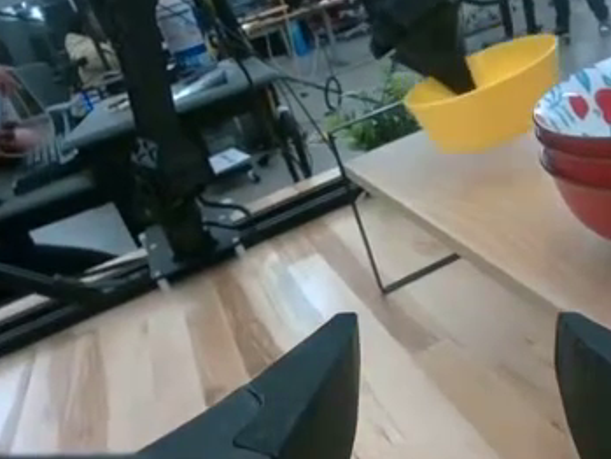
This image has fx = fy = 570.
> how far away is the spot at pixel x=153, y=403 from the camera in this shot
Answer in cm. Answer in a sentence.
The range from the camera to the spot at pixel x=153, y=403 is 56.2 cm.
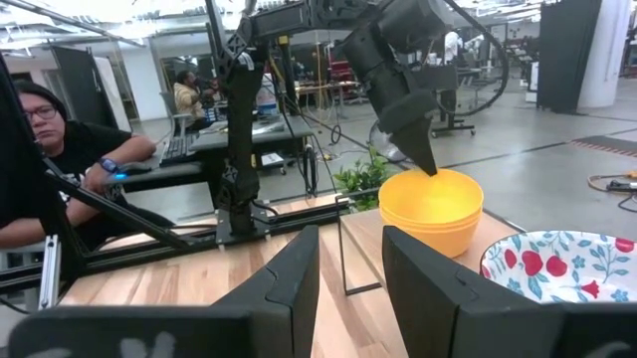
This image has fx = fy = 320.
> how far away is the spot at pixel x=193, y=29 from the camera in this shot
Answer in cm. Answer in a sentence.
The range from the camera to the spot at pixel x=193, y=29 is 430.5 cm.
